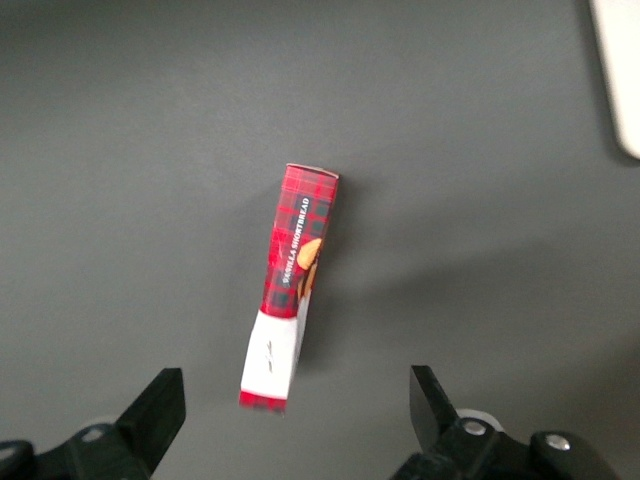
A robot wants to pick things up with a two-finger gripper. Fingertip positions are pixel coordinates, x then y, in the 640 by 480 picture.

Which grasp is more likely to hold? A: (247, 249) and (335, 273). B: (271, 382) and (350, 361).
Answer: A

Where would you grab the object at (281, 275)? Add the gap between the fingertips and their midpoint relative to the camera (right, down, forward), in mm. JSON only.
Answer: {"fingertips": [[255, 279], [317, 293]], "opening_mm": 56, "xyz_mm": [-32, 36, 339]}

